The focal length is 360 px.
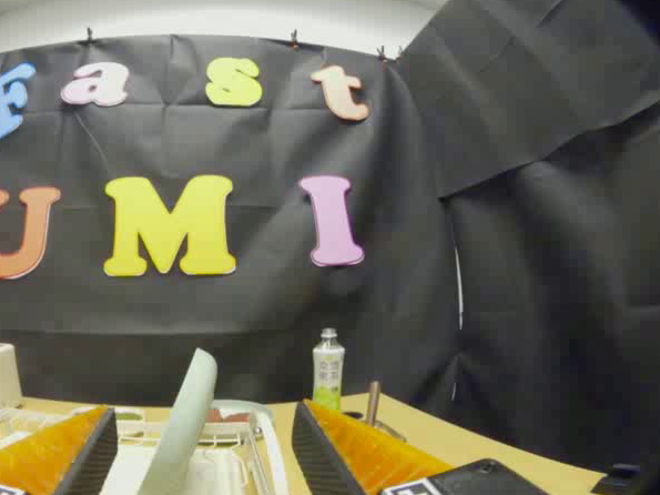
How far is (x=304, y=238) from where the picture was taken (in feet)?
3.214

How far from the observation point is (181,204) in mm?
862

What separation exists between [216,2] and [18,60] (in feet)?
3.067

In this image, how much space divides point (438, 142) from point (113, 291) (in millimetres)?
1171

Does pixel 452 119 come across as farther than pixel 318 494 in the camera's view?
Yes

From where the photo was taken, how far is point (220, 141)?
37.20 inches

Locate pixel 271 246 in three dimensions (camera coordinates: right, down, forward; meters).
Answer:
(-0.154, -0.002, 0.936)

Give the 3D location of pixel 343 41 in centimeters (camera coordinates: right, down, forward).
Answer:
(15.5, -103.4, 134.7)

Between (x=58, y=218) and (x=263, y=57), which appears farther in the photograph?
(x=263, y=57)

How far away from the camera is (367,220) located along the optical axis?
107.3 centimetres

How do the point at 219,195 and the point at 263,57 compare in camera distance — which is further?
the point at 263,57

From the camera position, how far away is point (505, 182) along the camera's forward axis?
968mm

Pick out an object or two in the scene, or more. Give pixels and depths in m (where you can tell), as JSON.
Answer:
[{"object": "pale green plate", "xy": [182, 427]}, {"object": "small bottle", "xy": [328, 369], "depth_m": 0.619}, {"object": "brown handle", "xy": [372, 402]}]

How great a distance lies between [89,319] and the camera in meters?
0.703

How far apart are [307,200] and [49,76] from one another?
970mm

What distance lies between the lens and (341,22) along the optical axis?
140.3cm

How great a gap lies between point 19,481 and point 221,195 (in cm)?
91.9

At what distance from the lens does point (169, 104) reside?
90.8cm
